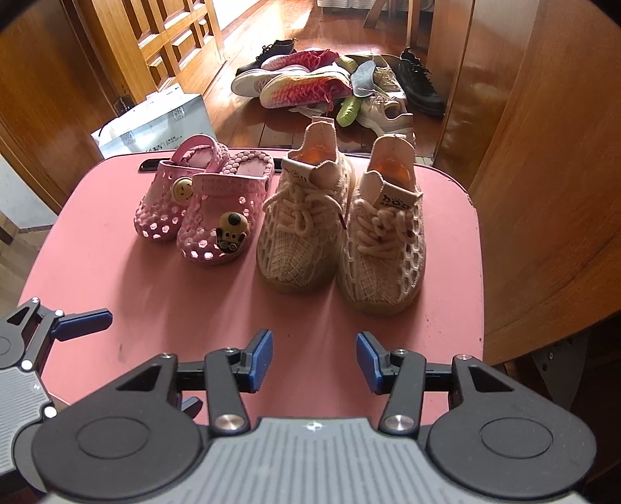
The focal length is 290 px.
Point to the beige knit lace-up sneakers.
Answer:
(342, 237)

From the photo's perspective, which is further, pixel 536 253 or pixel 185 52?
pixel 185 52

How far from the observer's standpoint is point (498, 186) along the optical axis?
10.81 inches

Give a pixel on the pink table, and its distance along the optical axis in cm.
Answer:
(194, 295), 25.2 cm

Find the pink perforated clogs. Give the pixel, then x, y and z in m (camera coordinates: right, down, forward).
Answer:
[202,206], at (-0.102, -0.058, 0.248)

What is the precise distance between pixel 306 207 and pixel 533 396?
0.195 metres

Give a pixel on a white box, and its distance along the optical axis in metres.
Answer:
[155, 124], 0.415 metres

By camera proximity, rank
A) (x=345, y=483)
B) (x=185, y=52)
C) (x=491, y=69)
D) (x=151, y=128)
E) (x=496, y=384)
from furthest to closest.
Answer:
(x=185, y=52) → (x=151, y=128) → (x=491, y=69) → (x=496, y=384) → (x=345, y=483)

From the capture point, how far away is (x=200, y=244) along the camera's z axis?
0.239m

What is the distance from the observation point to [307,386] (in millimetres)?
210

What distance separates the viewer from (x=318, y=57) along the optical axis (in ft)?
2.647

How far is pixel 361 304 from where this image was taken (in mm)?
212

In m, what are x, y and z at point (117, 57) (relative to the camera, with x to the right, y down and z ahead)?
(-0.457, -0.491, 0.413)

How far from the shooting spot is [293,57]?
80.5cm

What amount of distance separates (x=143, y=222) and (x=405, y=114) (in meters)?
0.590

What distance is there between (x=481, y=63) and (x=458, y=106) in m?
0.138

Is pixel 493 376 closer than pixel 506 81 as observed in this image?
Yes

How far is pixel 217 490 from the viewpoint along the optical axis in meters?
0.035

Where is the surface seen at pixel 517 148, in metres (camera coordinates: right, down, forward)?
(0.208, -0.123, 0.222)

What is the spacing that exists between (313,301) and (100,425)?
203mm

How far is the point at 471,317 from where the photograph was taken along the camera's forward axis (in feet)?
0.727
